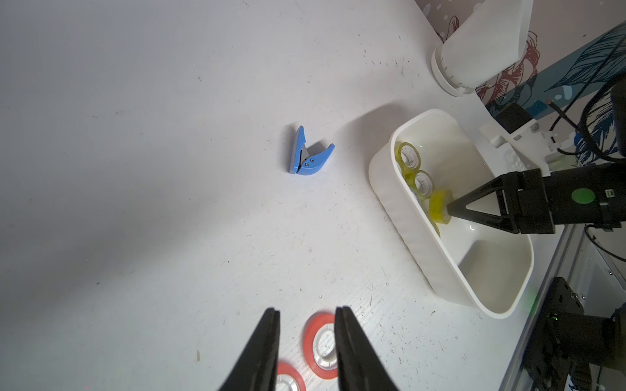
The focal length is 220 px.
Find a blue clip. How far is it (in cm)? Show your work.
Pixel: (307, 165)
Opposite edges: (293, 147), (323, 165)
Size in pixels = √((323 - 293)² + (165 - 147)²) = 35 px
Physical size ≈ 4.1 cm
Distance = focal length × physical size / size in pixels = 220 × 4.1 / 35 = 25.8 cm
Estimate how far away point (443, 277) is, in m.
0.266
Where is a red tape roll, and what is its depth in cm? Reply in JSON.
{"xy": [327, 318], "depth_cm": 24.1}
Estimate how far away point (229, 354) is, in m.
0.202
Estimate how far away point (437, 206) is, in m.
0.317
